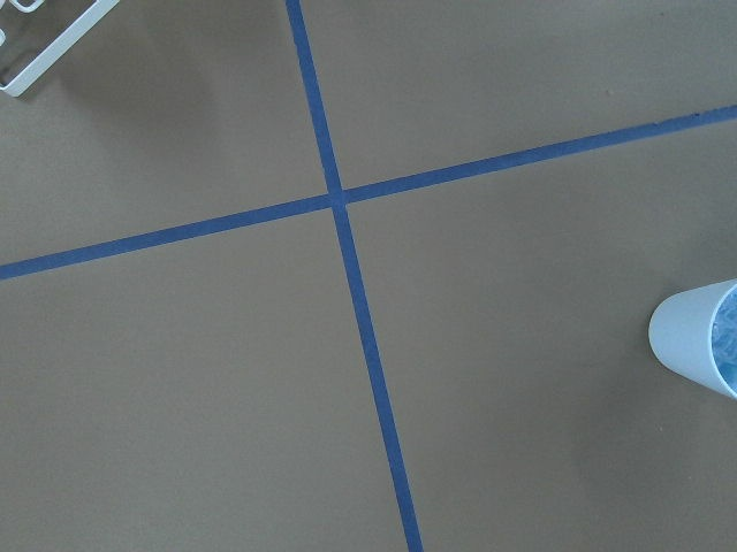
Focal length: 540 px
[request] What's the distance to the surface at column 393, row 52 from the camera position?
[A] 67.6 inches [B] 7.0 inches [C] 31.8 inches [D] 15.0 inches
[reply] [D]
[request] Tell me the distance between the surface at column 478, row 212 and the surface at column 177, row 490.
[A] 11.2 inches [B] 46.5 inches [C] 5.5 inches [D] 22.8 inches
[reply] [A]
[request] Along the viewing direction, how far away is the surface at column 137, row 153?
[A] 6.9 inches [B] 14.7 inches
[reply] [B]
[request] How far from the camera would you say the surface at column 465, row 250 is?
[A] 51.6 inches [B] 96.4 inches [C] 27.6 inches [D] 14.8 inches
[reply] [D]
